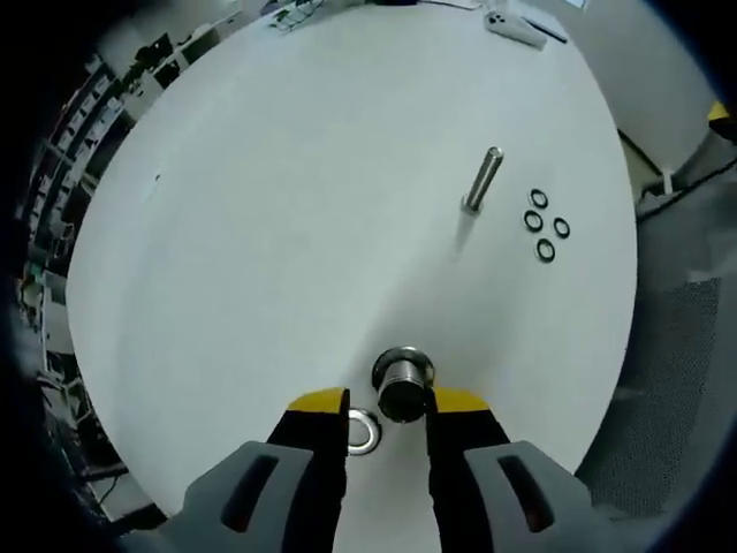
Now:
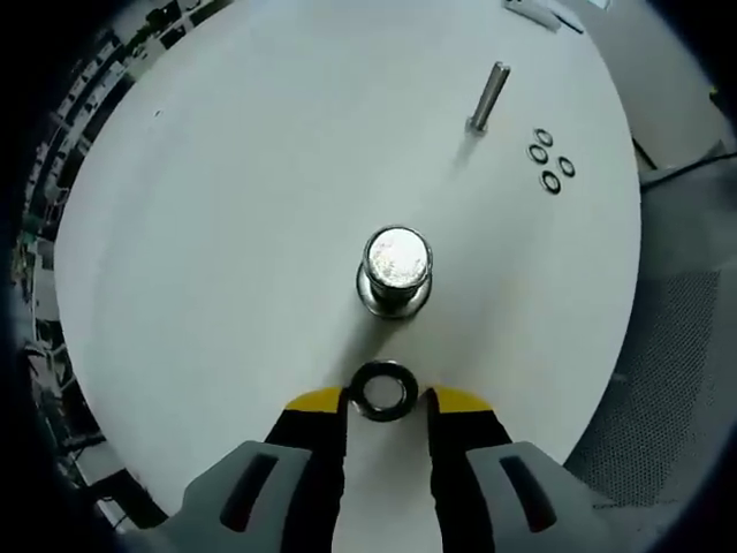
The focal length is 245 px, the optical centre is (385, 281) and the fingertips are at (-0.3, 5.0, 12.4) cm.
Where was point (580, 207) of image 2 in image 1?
[576, 268]
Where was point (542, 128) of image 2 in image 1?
[537, 188]
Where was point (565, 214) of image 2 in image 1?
[561, 279]
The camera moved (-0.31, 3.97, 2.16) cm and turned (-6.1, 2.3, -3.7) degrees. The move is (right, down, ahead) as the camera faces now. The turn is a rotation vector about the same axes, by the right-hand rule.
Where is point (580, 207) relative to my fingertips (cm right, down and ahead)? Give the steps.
In image 1: (576, 268)
Lens distortion: too large to triangulate
Depth ≈ 13.7 cm
Right of the camera ≈ 15.1 cm
Down from the camera ≈ -5.7 cm
Offset = (right, down, depth) - fingertips = (15.1, -5.7, 13.7) - (-0.3, 5.0, 12.4) = (15.4, -10.7, 1.3) cm
Between the fingers? no
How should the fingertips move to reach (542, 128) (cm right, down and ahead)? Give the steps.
In image 1: (537, 188)
Lens distortion: too large to triangulate
Depth ≈ 14.6 cm
Right of the camera ≈ 13.6 cm
Down from the camera ≈ -13.1 cm
Offset = (right, down, depth) - fingertips = (13.6, -13.1, 14.6) - (-0.3, 5.0, 12.4) = (13.9, -18.1, 2.2) cm
Between the fingers? no
